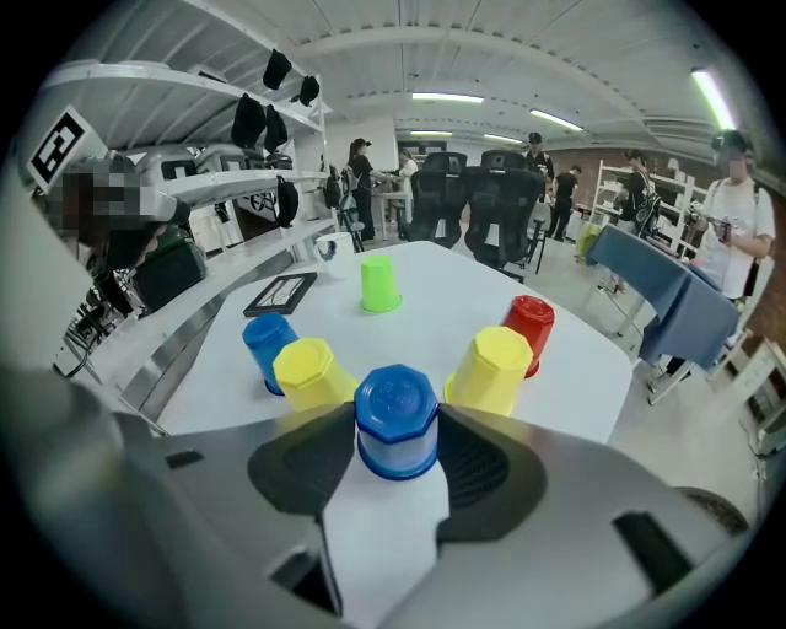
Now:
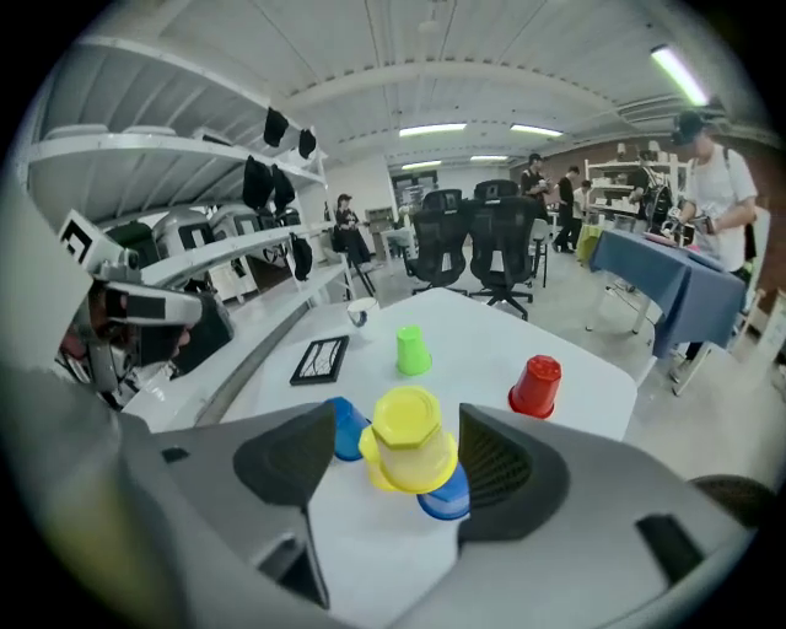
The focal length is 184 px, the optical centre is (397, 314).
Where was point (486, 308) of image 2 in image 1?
[474, 263]
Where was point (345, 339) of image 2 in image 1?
[312, 276]
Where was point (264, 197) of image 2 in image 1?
[254, 134]
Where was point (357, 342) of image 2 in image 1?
[325, 279]
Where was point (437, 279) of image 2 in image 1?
hidden
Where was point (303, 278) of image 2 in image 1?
[287, 225]
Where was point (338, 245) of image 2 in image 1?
[330, 199]
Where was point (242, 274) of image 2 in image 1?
[226, 219]
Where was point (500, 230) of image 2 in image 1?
[501, 208]
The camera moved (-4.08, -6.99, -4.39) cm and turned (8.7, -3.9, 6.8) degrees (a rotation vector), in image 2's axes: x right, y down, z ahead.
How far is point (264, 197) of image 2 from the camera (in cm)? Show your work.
Same point in image 1: (254, 134)
Lens distortion: too large to triangulate
Depth by eye ~ 70.0 cm
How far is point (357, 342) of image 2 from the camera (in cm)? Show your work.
Same point in image 1: (325, 279)
Lens distortion: small
With the camera's turn undone = (325, 279) rotated by (-8.7, 3.9, -6.8) degrees = (338, 315)
Shift in y = 315 - 342 = -27 px
Pixels from centre = 315 - 314 = 1 px
Depth = (focal length * move down - pixels from centre * move ahead) / shift = (184 * (-6.99) - 1 * (-4.39)) / (-27) = (-1286.16 - (-4.39)) / (-27) = -1281.77 / (-27) = 47.5 cm
